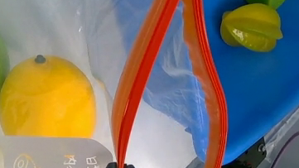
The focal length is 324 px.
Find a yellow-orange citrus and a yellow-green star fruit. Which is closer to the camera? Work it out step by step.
Yellow-orange citrus: pixel (47, 96), depth ≈ 22.6 cm
Yellow-green star fruit: pixel (253, 26), depth ≈ 40.2 cm
Comparison: 22.6 < 40.2
Answer: yellow-orange citrus
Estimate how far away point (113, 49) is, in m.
0.333
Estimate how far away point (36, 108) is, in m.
0.226
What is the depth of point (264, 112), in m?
0.343
